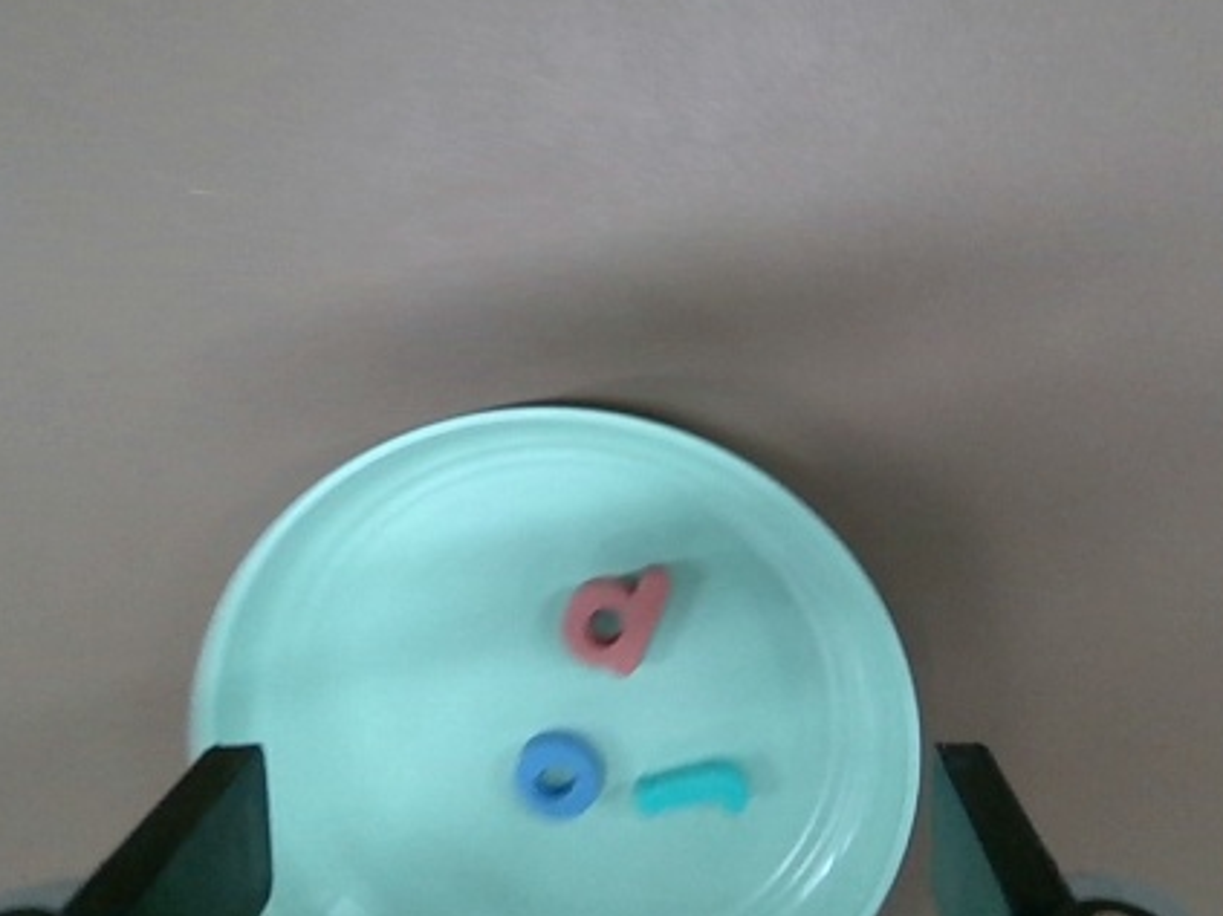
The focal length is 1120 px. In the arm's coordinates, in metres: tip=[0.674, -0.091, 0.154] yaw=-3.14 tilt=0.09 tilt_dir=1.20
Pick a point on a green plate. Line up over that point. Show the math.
Green plate: pixel (319, 593)
Spot straight below the gripper: (653, 484)
Offset right in the picture ≈ -0.095 m
Offset up in the picture ≈ -0.031 m
Picture right, in the arm's axes = (cos(yaw), sin(yaw)) = (cos(-3.14), sin(-3.14)) = (-1.000, -0.002)
Picture up, in the arm's axes = (-sin(yaw), cos(yaw)) = (0.002, -1.000)
Move = offset right × picture right + offset up × picture up = -0.095 × (-1.000, -0.002) + (-0.031) × (0.002, -1.000) = (0.095, 0.031) m
New position = tip + move = (0.674, -0.091) + (0.095, 0.031) = (0.769, -0.060) m
Length of the move = √(0.095² + 0.031²) = 0.100 m
Lined up before moving (within 0.02 m)? 0.100 ≥ 0.02, so no
